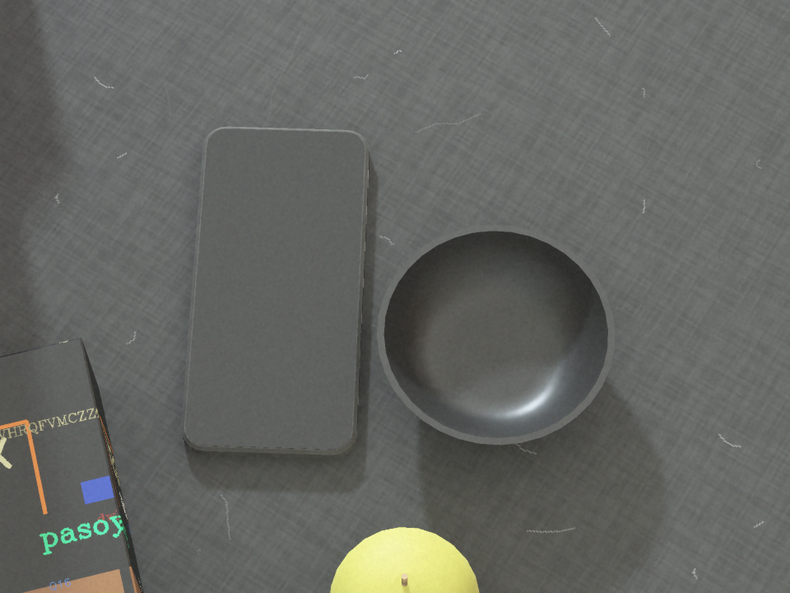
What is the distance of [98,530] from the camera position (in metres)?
0.92

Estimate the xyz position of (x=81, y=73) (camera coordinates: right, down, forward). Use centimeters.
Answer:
(-14.6, -10.3, 106.6)

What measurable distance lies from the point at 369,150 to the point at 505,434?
15.3 cm

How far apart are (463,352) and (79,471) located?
18.2cm

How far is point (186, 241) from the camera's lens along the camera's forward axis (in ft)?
3.38

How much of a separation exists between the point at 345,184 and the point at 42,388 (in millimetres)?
177

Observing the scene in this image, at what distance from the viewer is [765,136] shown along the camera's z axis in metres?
1.05

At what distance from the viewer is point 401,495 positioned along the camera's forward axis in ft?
3.23

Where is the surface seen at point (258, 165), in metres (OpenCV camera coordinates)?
(-0.061, -0.059, 1.037)

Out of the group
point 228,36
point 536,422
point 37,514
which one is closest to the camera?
point 37,514

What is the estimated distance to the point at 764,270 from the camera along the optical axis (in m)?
1.02

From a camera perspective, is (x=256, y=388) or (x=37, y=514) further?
(x=256, y=388)

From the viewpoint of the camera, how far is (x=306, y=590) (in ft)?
3.17

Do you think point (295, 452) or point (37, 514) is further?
point (295, 452)

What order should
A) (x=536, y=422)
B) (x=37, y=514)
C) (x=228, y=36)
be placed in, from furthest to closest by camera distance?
(x=228, y=36), (x=536, y=422), (x=37, y=514)

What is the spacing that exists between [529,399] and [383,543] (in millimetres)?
111

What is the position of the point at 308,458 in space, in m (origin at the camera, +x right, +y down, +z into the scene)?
(-0.037, 0.070, 0.991)

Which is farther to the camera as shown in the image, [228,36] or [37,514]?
[228,36]

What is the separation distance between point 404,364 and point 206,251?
105 millimetres

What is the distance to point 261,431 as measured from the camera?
38.85 inches

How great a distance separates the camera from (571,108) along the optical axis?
3.469ft

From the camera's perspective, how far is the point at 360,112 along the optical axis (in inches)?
41.63

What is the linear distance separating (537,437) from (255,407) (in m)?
0.12
